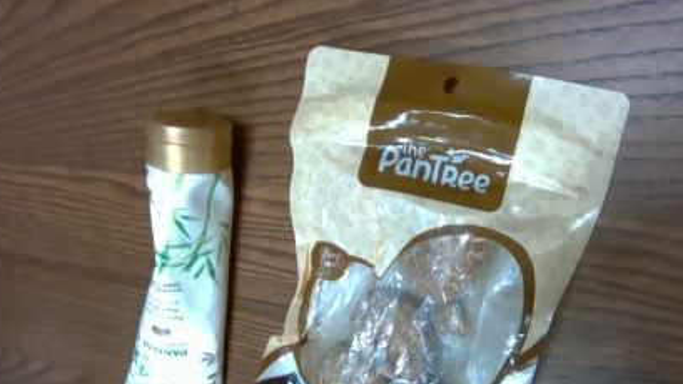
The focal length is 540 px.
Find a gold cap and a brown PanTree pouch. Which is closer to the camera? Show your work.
Gold cap: at (187, 134), depth: about 29.3 cm
Brown PanTree pouch: at (455, 154), depth: about 25.5 cm
Comparison: 25.5 < 29.3
Closer: brown PanTree pouch
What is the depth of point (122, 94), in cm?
36.3
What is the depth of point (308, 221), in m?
0.296
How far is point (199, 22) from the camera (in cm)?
32.6
